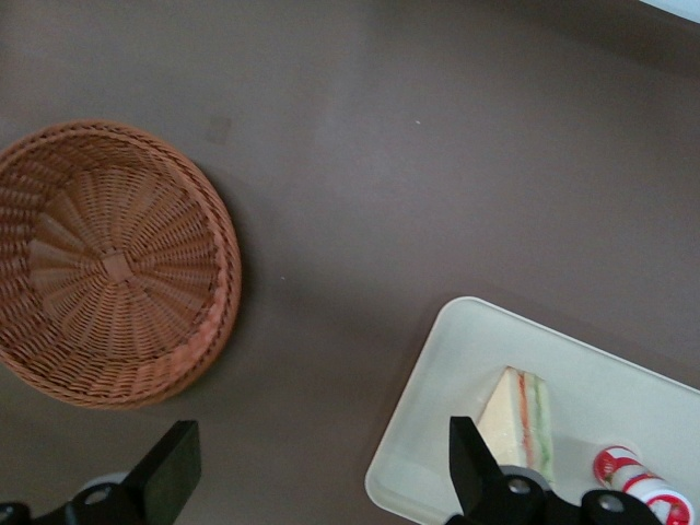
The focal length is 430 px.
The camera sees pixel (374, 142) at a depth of 18 inches.
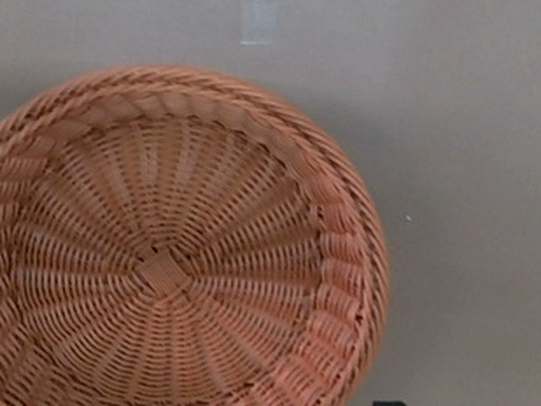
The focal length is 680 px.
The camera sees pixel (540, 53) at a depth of 19 inches.
